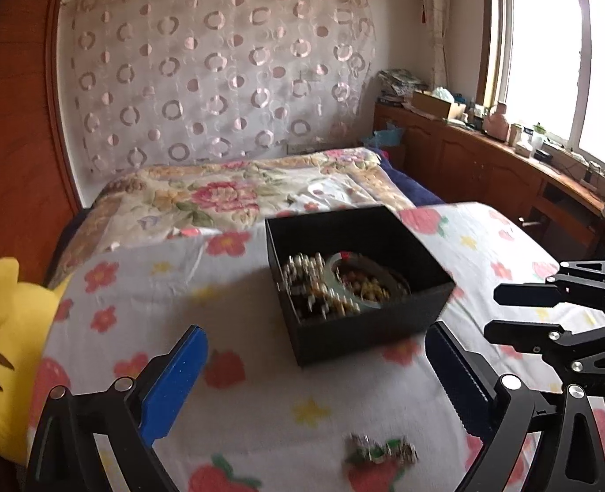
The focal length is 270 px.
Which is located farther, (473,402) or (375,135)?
(375,135)

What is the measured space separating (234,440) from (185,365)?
0.335 feet

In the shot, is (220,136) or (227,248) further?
(220,136)

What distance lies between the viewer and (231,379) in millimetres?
181

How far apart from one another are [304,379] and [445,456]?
121 millimetres

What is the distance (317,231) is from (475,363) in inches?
8.35

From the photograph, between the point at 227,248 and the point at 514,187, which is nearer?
the point at 227,248

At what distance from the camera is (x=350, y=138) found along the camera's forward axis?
2.093 meters

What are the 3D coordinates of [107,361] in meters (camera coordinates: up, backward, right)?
(-0.100, -0.178, -0.175)

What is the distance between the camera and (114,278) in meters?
0.260

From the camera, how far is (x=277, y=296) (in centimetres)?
25.1

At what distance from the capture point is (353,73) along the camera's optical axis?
178.6 centimetres

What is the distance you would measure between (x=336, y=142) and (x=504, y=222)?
6.185 ft

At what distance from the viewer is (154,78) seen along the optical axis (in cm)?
139.3

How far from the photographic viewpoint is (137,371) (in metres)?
0.176

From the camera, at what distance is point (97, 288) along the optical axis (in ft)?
0.807

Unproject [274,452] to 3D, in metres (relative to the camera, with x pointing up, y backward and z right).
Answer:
(-0.133, -0.138, -0.020)

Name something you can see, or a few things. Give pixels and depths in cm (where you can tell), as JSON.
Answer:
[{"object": "wooden cabinet", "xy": [472, 161], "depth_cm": 128.2}, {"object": "pearl necklace", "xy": [306, 271]}, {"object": "black jewelry box", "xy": [411, 298], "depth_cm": 17.4}, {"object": "floral quilt", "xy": [238, 196], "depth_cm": 100.3}, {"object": "yellow plush toy", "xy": [0, 347]}]
